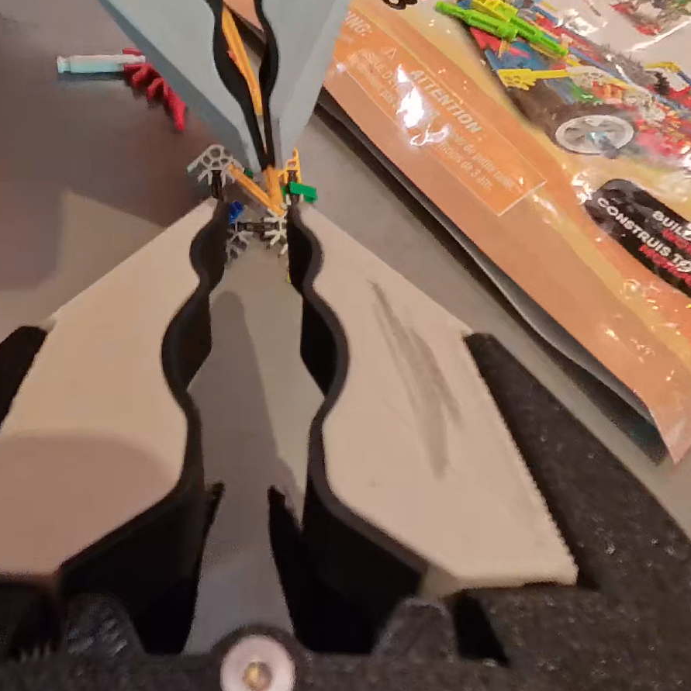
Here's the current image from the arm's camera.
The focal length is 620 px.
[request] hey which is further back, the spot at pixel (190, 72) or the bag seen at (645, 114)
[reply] the bag seen at (645, 114)
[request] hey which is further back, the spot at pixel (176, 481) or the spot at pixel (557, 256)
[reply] the spot at pixel (557, 256)
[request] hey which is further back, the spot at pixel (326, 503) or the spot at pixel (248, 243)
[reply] the spot at pixel (248, 243)
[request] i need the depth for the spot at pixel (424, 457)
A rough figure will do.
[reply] 79 millimetres
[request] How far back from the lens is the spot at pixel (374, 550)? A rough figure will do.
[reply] 72 millimetres
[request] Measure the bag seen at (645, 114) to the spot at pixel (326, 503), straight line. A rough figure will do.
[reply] 265 millimetres
